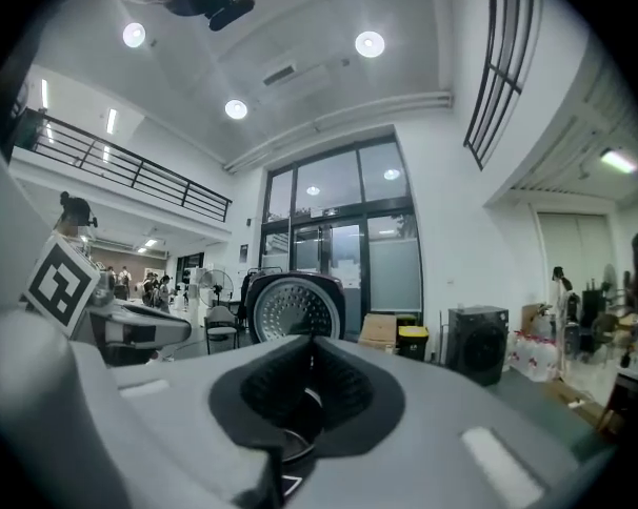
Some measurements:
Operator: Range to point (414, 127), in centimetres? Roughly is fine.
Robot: Approximately 249 centimetres.
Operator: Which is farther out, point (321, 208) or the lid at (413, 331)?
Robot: Point (321, 208).
